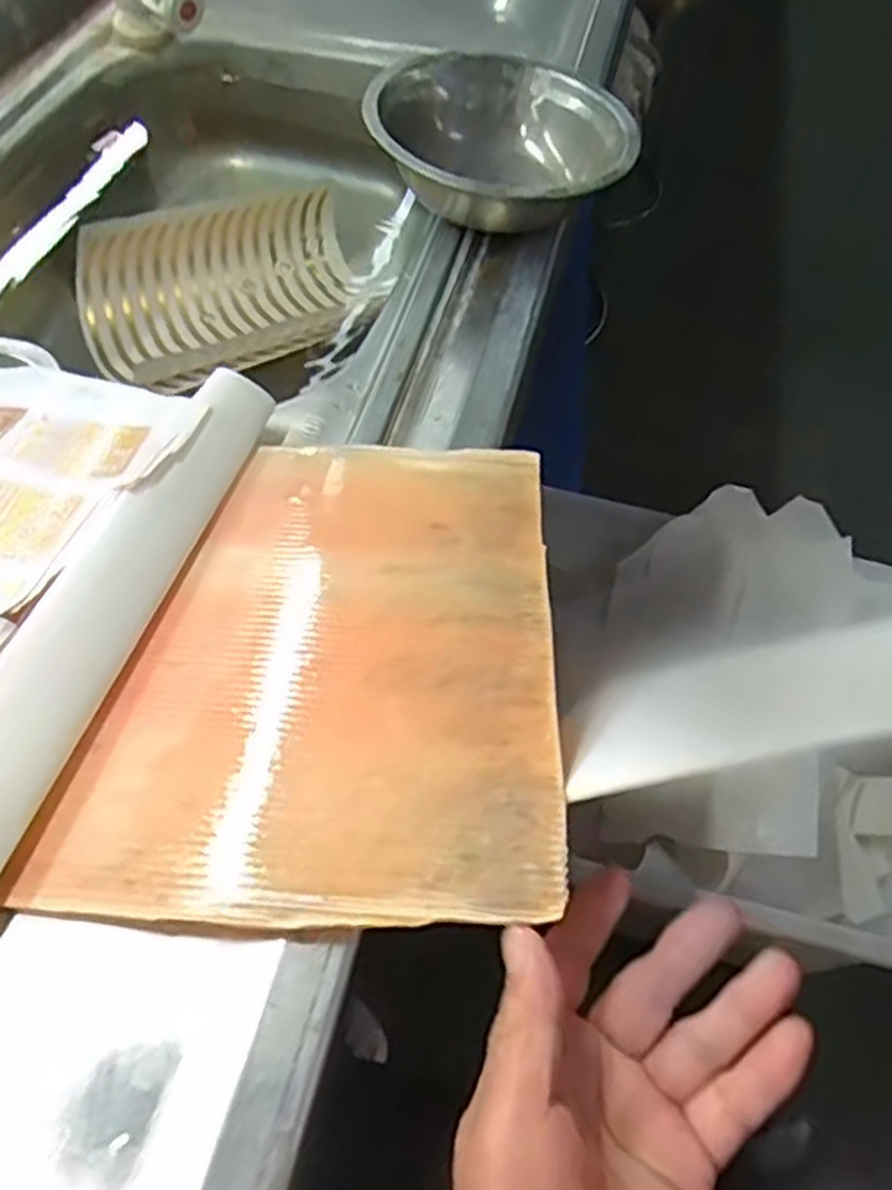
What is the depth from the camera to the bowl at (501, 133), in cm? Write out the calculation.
Edge pixels: (361, 113), (641, 145)
Actual span across the line of sight ~ 18.2 cm
Span in the image = sqrt((641 - 361)**2 + (145 - 113)**2) = 282 px
Focal length ~ 860 px
Distance from the camera = focal length * actual span / span in the image = 860 * 18.2 / 282 = 55.5 cm
